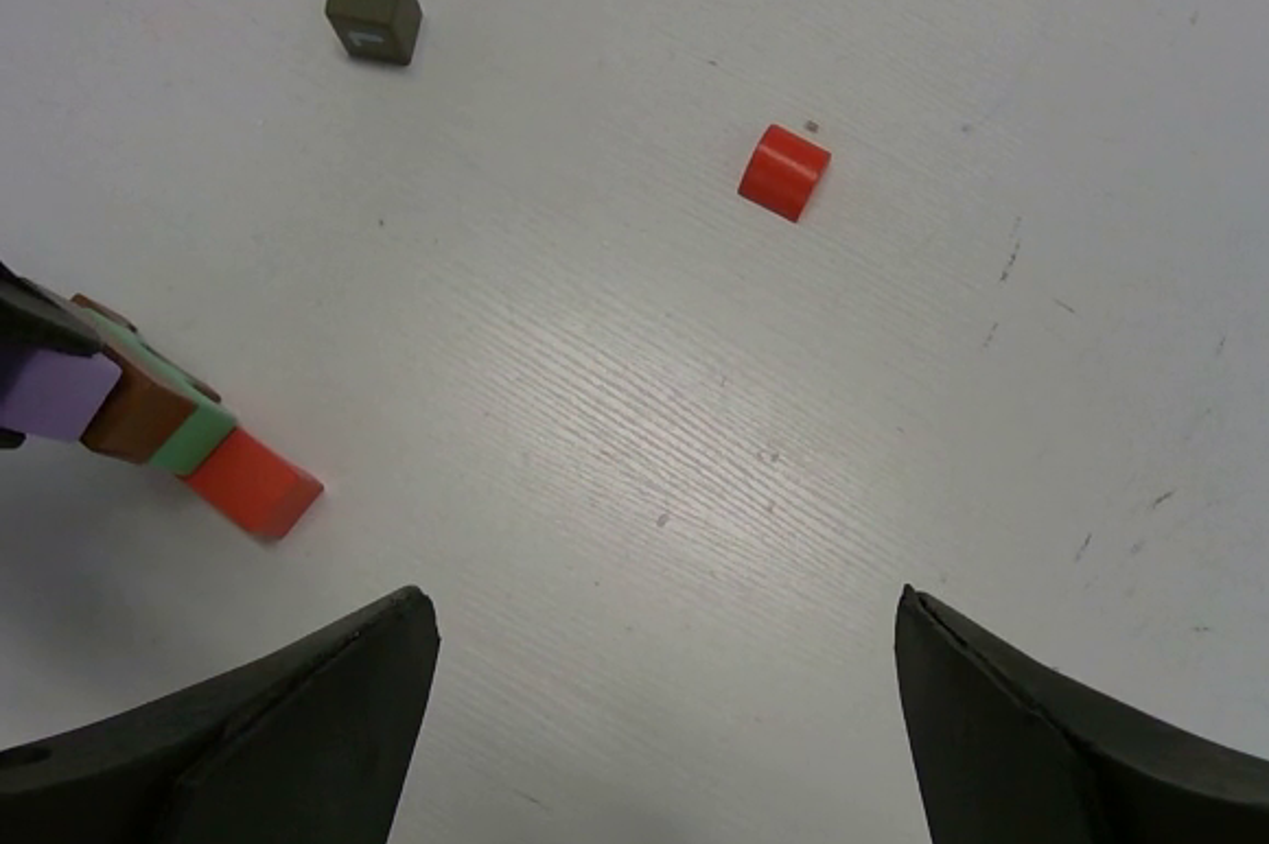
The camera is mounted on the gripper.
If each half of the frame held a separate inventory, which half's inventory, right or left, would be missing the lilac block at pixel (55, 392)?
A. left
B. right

B

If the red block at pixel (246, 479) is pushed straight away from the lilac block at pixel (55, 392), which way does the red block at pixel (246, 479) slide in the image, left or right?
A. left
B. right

B

